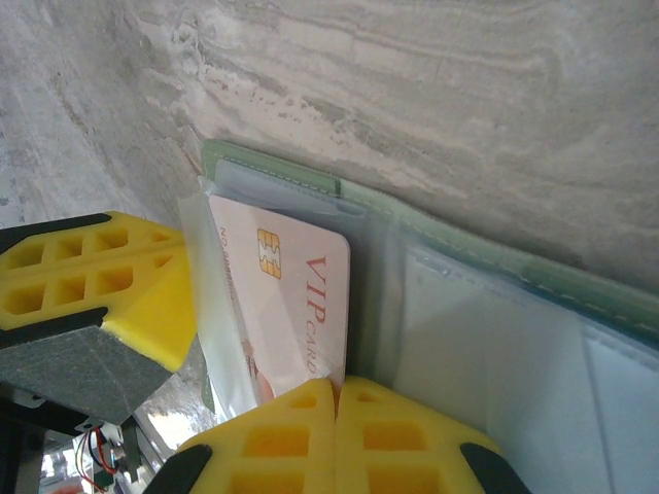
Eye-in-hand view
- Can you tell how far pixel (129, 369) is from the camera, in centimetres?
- 12.4 cm from the camera.
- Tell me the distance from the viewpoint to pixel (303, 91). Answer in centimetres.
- 9.3 cm from the camera.
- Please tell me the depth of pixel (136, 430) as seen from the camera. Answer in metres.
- I'd estimate 0.320 m.
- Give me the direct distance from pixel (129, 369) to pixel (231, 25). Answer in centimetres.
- Looks like 10.5 cm.
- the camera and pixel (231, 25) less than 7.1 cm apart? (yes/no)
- No
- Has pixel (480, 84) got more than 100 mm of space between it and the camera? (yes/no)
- No
